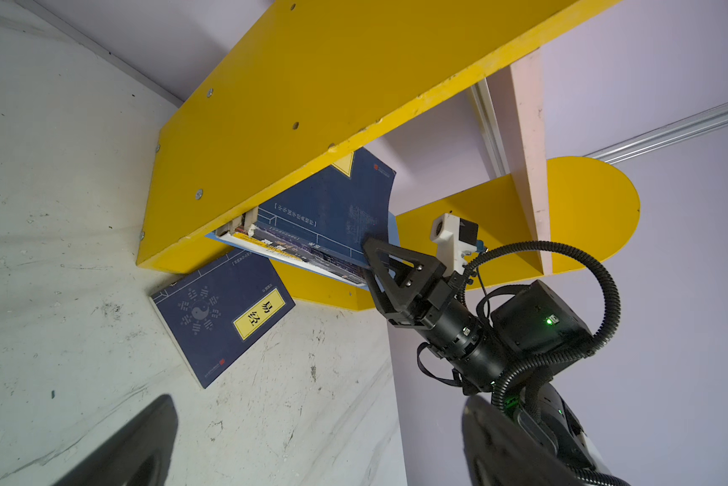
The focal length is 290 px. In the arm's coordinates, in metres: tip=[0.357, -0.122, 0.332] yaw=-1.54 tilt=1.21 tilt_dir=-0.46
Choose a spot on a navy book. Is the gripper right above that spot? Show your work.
Navy book: at (218, 309)
Going straight down, the gripper lands at: (58, 420)
Error right in the image ≈ 0.132 m
Error up in the image ≈ 0.128 m
Image right, in the arm's axes = (cos(yaw), sin(yaw)) = (cos(-1.54), sin(-1.54)) = (0.031, -1.000)
Image up, in the arm's axes = (-sin(yaw), cos(yaw)) = (1.000, 0.031)
Move = error right · image right + error up · image up = 0.132 · (0.031, -1.000) + 0.128 · (1.000, 0.031) = (0.132, -0.128) m
New position = tip + move = (0.357, -0.122) + (0.132, -0.128) = (0.489, -0.250) m
Distance to move = √(0.132² + (-0.128)²) = 0.184 m
Lined up (within 0.02 m)? 0.184 ≥ 0.02, so no
